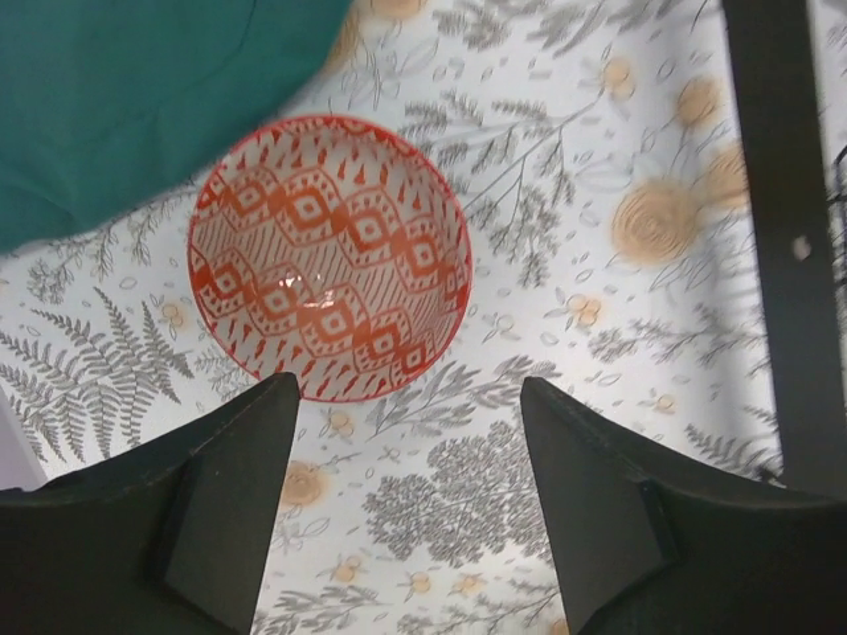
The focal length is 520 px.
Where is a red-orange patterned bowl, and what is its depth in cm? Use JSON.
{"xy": [327, 258], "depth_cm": 25.2}
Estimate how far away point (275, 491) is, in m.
0.126
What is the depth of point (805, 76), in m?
0.220
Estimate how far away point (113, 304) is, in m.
0.284
